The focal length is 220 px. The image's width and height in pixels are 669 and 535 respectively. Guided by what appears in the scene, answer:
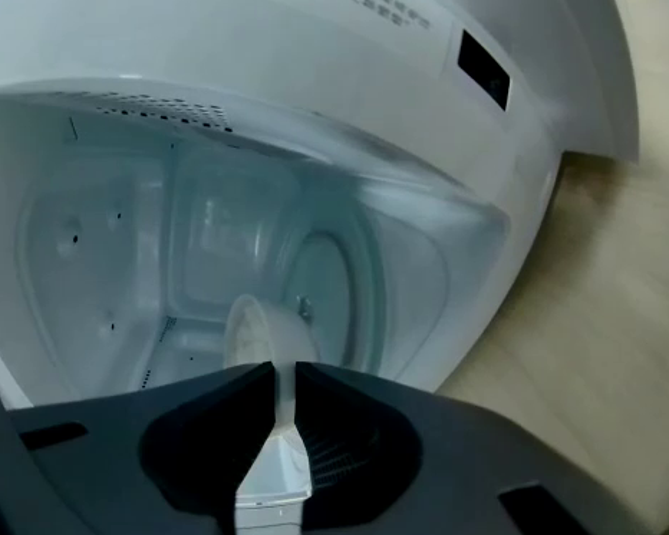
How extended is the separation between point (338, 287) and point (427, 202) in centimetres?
9.4

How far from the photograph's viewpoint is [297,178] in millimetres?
257

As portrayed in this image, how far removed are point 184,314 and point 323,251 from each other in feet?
0.881

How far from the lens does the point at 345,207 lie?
0.569ft

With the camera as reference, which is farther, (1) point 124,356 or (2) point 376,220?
(1) point 124,356

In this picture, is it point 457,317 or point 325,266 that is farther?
point 325,266

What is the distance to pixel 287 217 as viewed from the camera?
0.280 meters

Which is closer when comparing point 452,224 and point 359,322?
point 452,224

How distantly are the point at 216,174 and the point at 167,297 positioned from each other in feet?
0.679

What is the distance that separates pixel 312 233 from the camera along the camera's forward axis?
23.4 cm

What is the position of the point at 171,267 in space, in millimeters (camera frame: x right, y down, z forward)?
(-233, 2, 257)

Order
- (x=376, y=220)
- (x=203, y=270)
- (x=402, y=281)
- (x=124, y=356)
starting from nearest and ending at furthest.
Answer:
(x=402, y=281) < (x=376, y=220) < (x=124, y=356) < (x=203, y=270)

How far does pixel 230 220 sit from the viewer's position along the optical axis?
0.864 ft

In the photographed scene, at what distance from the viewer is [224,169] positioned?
0.745ft

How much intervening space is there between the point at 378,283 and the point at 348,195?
7.8cm

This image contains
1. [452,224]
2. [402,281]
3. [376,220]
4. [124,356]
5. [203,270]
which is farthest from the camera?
[203,270]

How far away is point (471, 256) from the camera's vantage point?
0.085 m

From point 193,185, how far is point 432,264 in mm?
271

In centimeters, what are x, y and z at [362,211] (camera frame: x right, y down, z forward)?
(2.0, -3.9, 15.2)

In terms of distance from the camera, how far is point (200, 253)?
26.8 cm

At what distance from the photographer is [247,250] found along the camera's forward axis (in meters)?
0.291

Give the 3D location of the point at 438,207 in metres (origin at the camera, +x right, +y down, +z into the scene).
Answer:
(0.049, -0.027, 0.098)

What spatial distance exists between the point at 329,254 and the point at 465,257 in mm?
123
